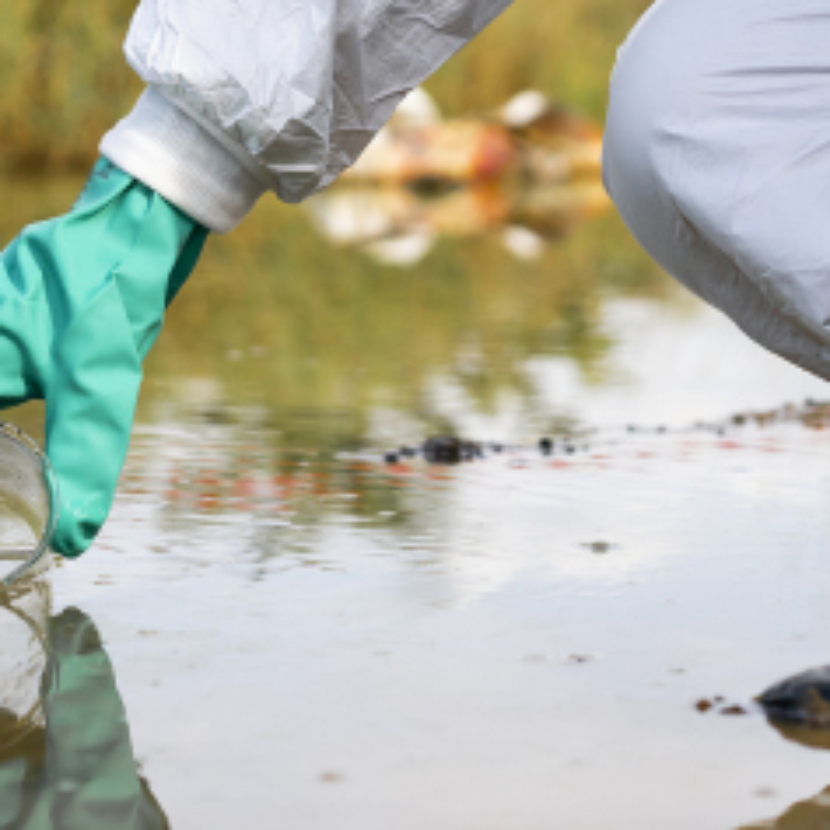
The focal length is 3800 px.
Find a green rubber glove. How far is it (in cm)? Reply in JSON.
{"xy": [29, 351], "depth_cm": 151.7}
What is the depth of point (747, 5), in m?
1.607
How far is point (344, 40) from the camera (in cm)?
151.7
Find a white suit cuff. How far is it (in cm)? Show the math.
Pixel: (187, 162)
Opposite edges: (120, 120), (253, 204)
Size in pixels = √((253 - 120)² + (204 - 120)²) = 157 px
True size ≈ 6.3 cm
Distance from the camera = focal length × true size / size in pixels = 3800 × 6.3 / 157 = 152.5 cm
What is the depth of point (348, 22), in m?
1.504
